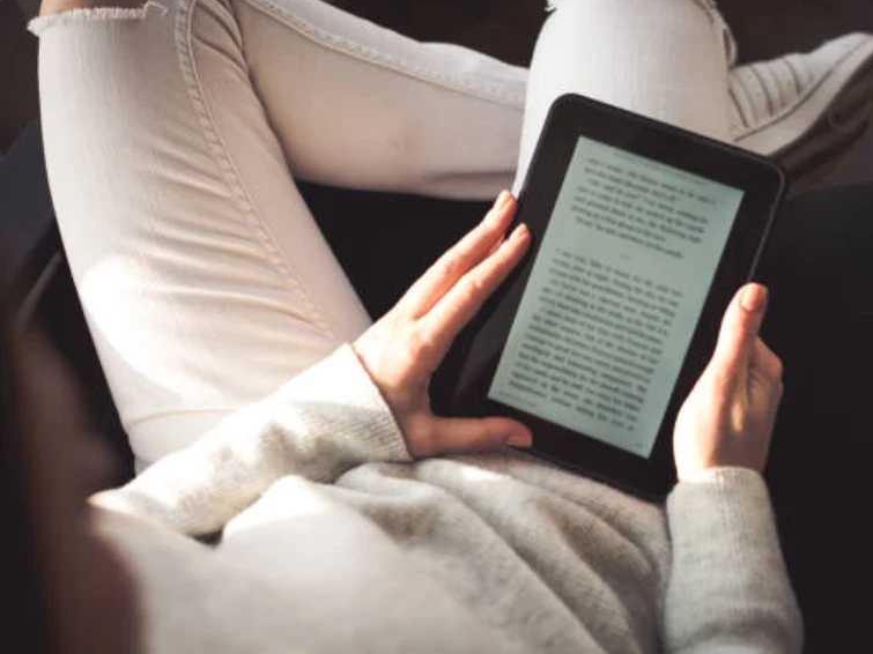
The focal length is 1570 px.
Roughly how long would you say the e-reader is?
18.9cm

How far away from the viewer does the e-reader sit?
84.2cm

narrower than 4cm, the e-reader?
no

